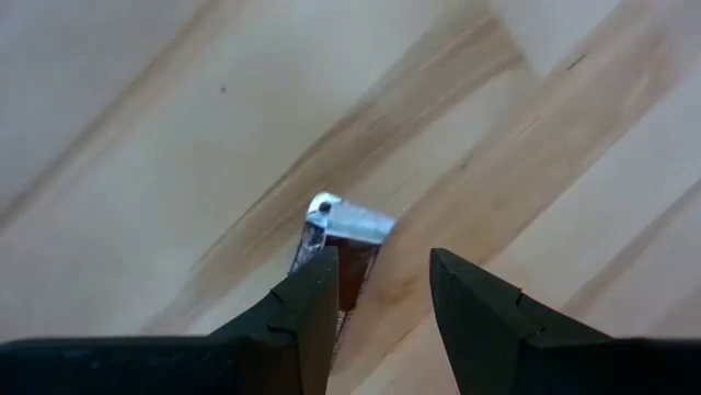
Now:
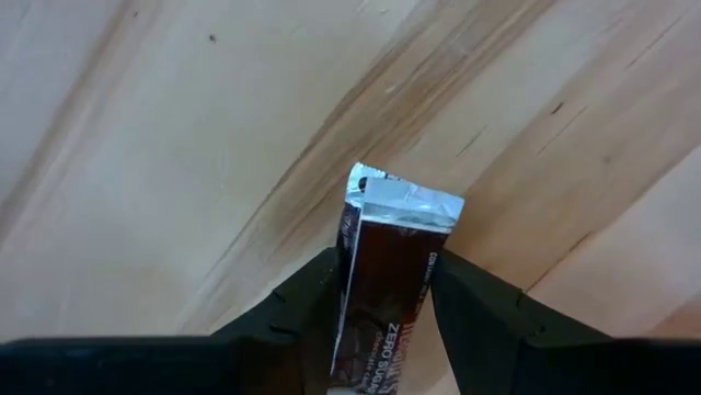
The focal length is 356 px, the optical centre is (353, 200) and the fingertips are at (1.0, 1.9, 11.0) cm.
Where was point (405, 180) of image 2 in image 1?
[357, 205]
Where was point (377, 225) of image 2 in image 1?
[337, 238]
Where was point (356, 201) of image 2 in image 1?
[318, 221]
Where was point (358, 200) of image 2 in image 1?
[321, 220]
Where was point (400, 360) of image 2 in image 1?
[341, 345]
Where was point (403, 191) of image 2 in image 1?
[352, 214]
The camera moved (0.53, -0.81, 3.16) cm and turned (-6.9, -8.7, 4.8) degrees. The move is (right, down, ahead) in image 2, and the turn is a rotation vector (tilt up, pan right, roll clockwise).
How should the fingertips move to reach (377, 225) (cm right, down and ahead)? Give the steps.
Same point in image 1: (337, 238)
Lens distortion: small
Without the rotation = (337, 238) rotated by (6.9, 8.7, -4.8) degrees = (393, 194)
Shift in y = 194 - 225 = -31 px
Pixels from centre = 194 - 200 = -6 px
Depth = (focal length * move down - pixels from centre * move ahead) / shift = (356 * (-0.81) - (-6) * 3.16) / (-31) = (-288.36 - (-18.96)) / (-31) = -269.4 / (-31) = 8.7 cm
Right of the camera = (x - centre x) * depth / focal length = (377 - 353) * 8.7 / 356 = 0.6 cm
Down from the camera = (y - centre y) * depth / focal length = (225 - 200) * 8.7 / 356 = 0.6 cm
Offset = (right, down, depth) - fingertips = (0.6, 0.6, 8.7) - (1.0, 1.9, 11.0) = (-0.4, -1.3, -2.3) cm
Would the fingertips close on that exact spot? no
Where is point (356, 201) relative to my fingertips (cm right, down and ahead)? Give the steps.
Same point in image 1: (318, 221)
Lens distortion: small
Without the rotation = (318, 221) rotated by (6.9, 8.7, -4.8) degrees = (372, 179)
Shift in y = 179 - 201 = -22 px
Pixels from centre = 179 - 200 = -21 px
Depth = (focal length * move down - pixels from centre * move ahead) / shift = (356 * (-0.81) - (-21) * 3.16) / (-22) = (-288.36 - (-66.36)) / (-22) = -222 / (-22) = 10.1 cm
Right of the camera = (x - centre x) * depth / focal length = (356 - 353) * 10.1 / 356 = 0.1 cm
Down from the camera = (y - centre y) * depth / focal length = (201 - 200) * 10.1 / 356 = 0.0 cm
Offset = (right, down, depth) - fingertips = (0.1, 0.0, 10.1) - (1.0, 1.9, 11.0) = (-0.9, -1.9, -0.9) cm
Would the fingertips close on that exact spot? no
